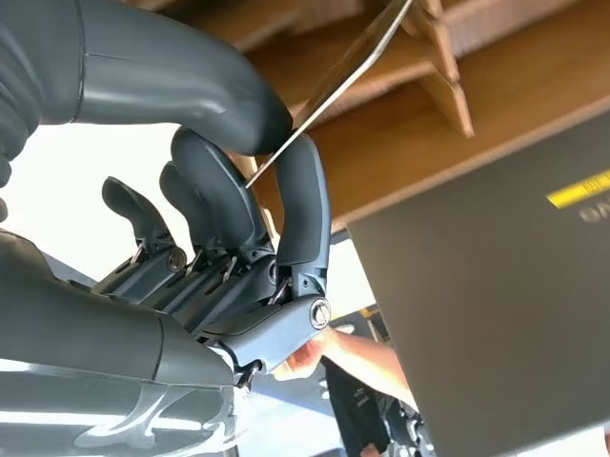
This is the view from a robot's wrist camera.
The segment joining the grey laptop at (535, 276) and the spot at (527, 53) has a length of 0.135 m.
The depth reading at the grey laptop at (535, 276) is 0.261 m.
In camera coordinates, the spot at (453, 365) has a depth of 0.240 m.
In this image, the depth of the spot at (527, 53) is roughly 0.196 m.
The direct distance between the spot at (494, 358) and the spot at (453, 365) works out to 0.022 m.
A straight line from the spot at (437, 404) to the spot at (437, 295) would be 0.075 m long.
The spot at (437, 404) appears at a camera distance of 0.227 m.
